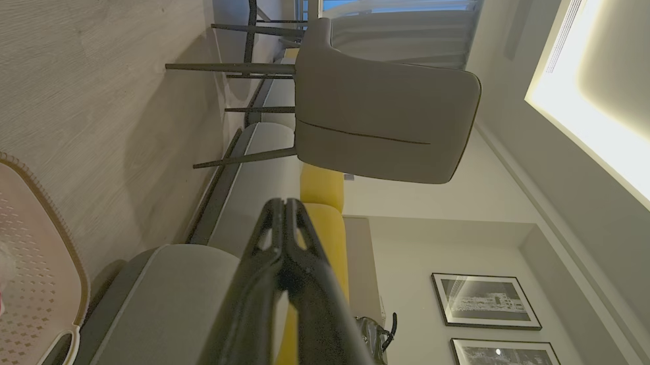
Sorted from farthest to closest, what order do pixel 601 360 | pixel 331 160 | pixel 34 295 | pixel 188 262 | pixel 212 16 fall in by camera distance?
pixel 601 360 → pixel 212 16 → pixel 331 160 → pixel 188 262 → pixel 34 295

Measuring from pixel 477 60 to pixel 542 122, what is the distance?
3.471ft

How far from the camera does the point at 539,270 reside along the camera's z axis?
8.268 ft

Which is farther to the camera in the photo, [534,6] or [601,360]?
[534,6]

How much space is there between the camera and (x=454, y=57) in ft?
10.990

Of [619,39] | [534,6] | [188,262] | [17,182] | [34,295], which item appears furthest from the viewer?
[534,6]

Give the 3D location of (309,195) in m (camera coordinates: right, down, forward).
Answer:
(-0.111, 0.087, 2.248)

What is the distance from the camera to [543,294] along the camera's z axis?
244.2 cm

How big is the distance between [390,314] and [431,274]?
48.9 cm

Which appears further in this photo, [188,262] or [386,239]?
[386,239]

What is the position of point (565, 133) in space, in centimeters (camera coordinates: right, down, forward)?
(185.4, -38.7, 261.3)

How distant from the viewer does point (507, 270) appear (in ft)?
8.506

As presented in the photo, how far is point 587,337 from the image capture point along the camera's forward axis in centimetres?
208.5

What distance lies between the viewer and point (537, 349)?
2126 millimetres

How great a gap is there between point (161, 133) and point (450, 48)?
321.0cm

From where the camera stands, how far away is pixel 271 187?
1.320 m

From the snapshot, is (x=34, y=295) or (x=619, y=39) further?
(x=619, y=39)

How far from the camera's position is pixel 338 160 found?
3.709 feet

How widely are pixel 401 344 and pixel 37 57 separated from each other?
89.43 inches

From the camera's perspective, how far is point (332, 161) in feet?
3.746

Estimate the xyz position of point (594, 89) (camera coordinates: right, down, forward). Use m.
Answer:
(1.972, -0.689, 2.455)

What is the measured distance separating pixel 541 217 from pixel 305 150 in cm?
237.7

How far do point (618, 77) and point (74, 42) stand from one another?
9.991ft
